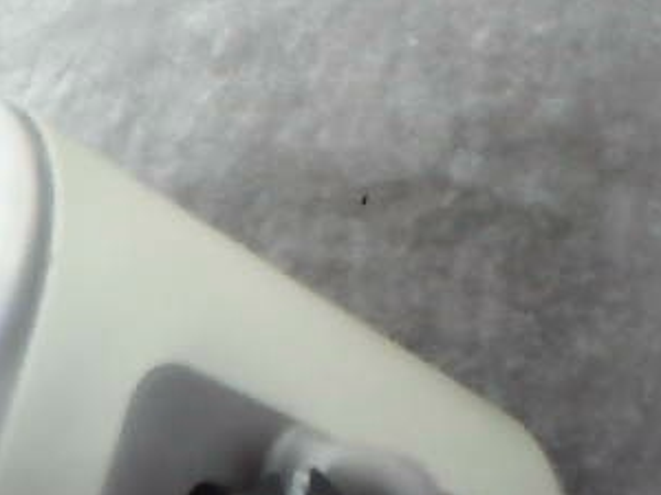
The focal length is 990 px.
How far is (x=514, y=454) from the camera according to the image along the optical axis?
22.6cm

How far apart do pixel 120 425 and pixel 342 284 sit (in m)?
0.214

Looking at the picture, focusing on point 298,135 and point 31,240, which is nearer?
point 31,240

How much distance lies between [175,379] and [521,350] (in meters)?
0.165

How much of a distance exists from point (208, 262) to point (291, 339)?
21mm

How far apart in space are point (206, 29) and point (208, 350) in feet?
1.152

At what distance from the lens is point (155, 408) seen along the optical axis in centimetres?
14.2

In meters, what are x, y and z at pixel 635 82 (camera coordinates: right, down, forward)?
(0.092, -0.050, 0.308)

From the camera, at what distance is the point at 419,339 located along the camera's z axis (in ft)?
1.035

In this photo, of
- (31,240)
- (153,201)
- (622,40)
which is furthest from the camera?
(622,40)

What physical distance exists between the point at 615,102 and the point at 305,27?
0.163 metres

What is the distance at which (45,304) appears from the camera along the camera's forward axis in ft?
0.433

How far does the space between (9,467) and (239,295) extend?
1.99 inches

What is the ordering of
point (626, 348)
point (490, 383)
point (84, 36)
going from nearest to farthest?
point (626, 348), point (490, 383), point (84, 36)

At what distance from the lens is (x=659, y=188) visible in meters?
0.286

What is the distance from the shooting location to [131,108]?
493mm

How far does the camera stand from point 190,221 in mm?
167

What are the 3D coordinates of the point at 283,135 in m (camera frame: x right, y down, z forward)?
(-0.019, -0.046, 0.407)

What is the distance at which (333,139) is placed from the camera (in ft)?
1.266

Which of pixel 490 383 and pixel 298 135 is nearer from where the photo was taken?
pixel 490 383

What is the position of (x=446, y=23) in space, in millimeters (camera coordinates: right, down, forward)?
(42, -82, 373)

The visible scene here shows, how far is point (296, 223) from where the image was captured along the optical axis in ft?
1.239

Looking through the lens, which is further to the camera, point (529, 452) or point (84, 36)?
point (84, 36)
